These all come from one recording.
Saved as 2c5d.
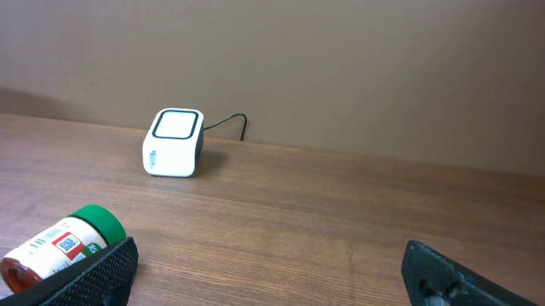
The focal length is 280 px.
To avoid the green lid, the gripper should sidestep right.
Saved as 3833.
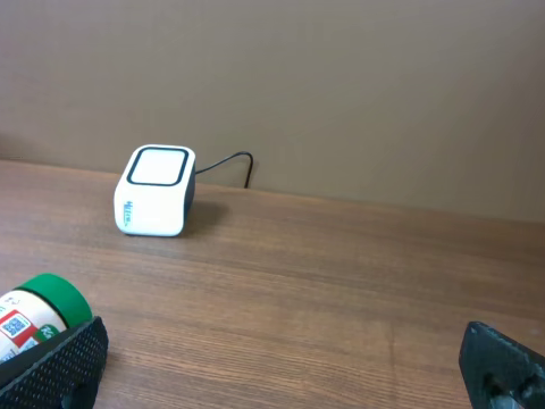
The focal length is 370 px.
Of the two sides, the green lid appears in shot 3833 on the left.
